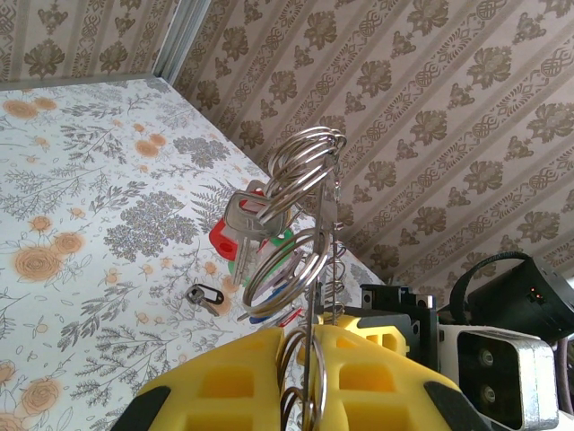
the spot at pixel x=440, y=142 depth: 0.67 meters
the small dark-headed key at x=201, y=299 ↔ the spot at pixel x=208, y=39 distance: 0.59 meters
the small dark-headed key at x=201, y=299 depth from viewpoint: 0.48 meters
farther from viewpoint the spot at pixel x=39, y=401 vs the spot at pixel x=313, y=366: the spot at pixel x=39, y=401
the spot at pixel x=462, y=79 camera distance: 0.62 meters
